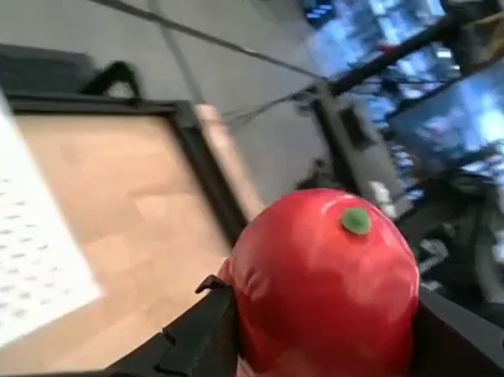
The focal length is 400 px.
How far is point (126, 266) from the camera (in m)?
0.481
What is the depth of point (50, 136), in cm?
46.0
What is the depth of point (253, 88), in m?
3.376
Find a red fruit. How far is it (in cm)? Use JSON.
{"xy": [321, 270], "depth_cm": 8.2}
